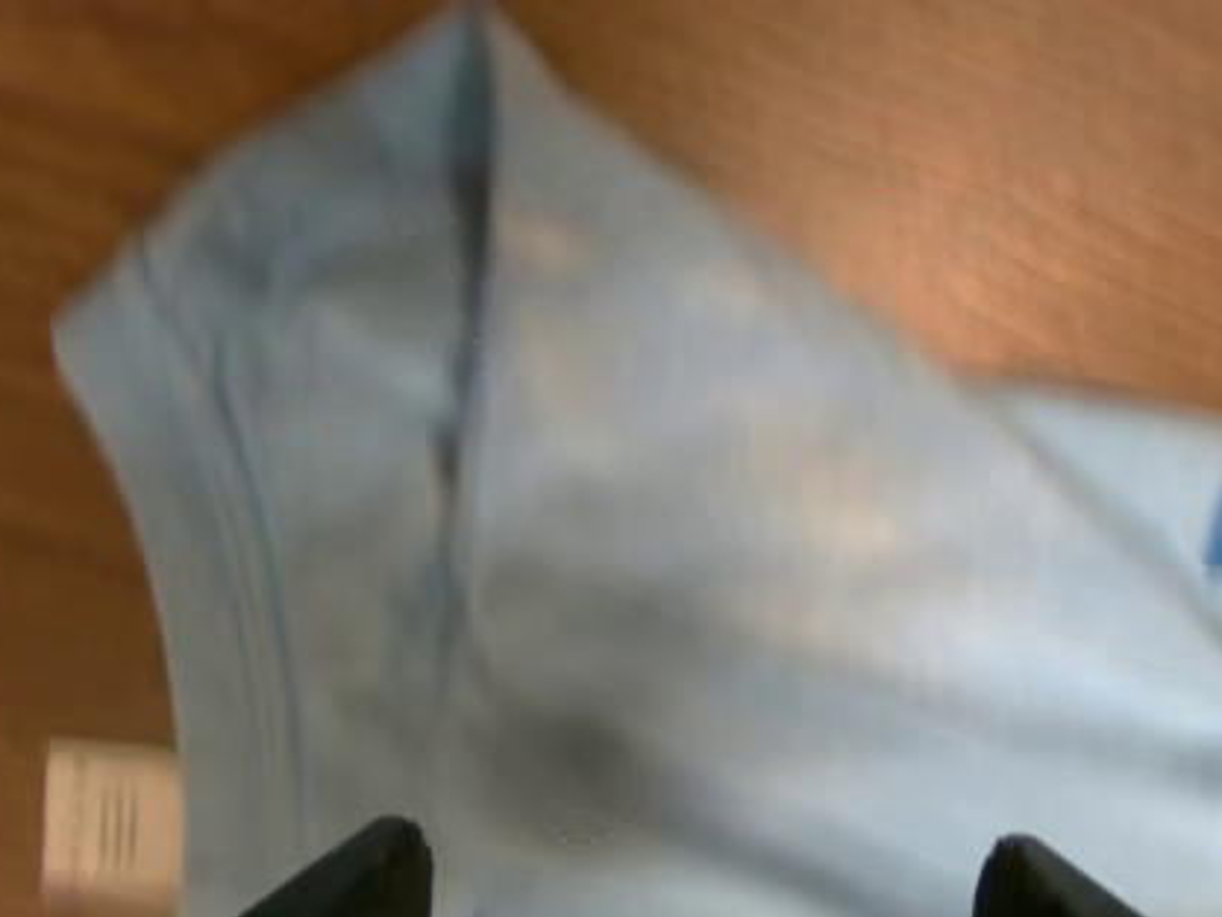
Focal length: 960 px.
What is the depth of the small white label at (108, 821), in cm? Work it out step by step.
Actual size ≈ 2.3 cm
Opposite edges: (45, 821), (180, 821)
Size in pixels = 180 - 45 = 135 px
Distance from the camera = focal length · actual size / size in pixels = 960 · 2.3 / 135 = 16.4 cm
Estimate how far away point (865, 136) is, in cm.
15.0
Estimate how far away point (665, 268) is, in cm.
14.9
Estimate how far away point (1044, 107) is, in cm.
15.2
